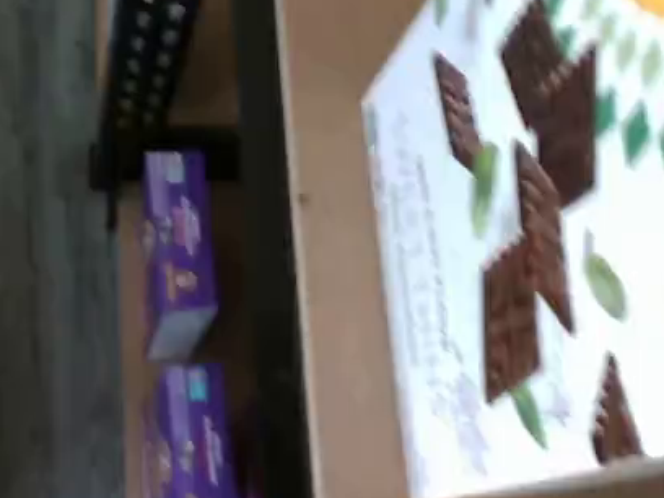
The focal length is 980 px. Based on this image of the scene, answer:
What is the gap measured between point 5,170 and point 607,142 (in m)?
0.948

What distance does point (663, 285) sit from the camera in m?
0.184

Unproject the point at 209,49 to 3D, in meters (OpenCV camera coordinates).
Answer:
(-0.134, -0.217, 1.065)

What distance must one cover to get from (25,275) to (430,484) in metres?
0.808

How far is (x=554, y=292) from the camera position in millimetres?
220

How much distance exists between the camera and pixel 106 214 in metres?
1.067

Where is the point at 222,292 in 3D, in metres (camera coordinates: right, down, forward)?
(-0.113, 0.044, 1.005)

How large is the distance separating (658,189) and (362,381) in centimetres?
15.3

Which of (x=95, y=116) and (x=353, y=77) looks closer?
(x=353, y=77)

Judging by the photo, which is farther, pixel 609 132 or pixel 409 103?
pixel 409 103

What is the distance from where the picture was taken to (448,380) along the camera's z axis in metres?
0.278

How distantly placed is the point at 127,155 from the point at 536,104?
2.555 ft

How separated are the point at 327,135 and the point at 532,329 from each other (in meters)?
0.138

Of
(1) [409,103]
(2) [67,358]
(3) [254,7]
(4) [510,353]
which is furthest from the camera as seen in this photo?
(2) [67,358]

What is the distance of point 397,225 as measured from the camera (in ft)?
1.036

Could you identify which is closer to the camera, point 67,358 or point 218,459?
point 218,459

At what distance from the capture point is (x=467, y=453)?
26.7cm

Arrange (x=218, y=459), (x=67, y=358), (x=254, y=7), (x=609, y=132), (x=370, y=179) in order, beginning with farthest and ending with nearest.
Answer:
(x=67, y=358)
(x=218, y=459)
(x=254, y=7)
(x=370, y=179)
(x=609, y=132)

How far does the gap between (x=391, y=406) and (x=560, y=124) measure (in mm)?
131

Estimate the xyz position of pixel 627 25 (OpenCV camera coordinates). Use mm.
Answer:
(58, -44, 195)

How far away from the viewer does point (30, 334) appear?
39.47 inches

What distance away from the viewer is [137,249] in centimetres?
98.3

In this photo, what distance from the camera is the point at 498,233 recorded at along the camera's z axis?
0.805 ft
